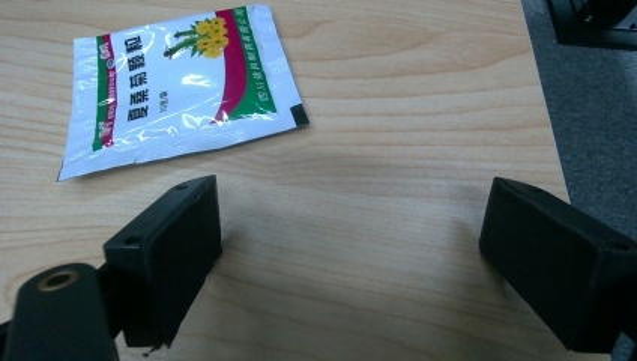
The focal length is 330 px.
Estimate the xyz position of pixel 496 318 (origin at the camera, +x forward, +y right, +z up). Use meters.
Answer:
(0.092, 0.051, -0.039)

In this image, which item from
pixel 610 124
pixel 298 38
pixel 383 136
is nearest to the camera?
pixel 383 136

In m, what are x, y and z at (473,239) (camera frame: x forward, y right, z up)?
(0.102, 0.049, -0.019)

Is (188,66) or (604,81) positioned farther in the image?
(604,81)

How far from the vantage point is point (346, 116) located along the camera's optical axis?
4.92 inches

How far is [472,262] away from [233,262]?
0.238ft

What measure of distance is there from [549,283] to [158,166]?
0.12 metres

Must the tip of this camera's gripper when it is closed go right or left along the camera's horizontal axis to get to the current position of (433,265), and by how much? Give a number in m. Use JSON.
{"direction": "right", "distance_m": 0.026}

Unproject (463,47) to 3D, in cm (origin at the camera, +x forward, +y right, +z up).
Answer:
(14.2, 6.4, 5.8)

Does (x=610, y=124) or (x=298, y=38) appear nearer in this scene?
(x=298, y=38)

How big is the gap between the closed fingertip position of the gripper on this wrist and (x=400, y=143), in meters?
0.03

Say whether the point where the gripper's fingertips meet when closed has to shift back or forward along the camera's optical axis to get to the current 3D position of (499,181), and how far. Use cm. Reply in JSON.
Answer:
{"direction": "back", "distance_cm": 3.0}

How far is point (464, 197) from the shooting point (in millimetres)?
109

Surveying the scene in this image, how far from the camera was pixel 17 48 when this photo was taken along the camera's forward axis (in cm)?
14.3

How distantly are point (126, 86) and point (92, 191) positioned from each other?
4.2 cm

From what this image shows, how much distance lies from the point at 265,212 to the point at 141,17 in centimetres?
11.9

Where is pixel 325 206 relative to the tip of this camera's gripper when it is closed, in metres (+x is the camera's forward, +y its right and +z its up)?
(-0.005, -0.006, -0.002)

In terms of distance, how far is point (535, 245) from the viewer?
72 millimetres

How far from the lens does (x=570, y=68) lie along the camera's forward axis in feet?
3.21

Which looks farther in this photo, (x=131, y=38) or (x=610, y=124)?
(x=610, y=124)

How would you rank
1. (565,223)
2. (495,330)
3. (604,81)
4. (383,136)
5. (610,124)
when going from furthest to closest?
(604,81) > (610,124) > (383,136) > (495,330) > (565,223)

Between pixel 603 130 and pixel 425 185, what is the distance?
42.02 inches

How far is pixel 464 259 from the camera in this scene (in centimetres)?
10.0

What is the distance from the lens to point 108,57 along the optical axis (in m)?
0.13

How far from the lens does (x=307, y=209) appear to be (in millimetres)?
107

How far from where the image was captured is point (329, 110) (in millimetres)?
126

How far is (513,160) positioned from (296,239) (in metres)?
0.08
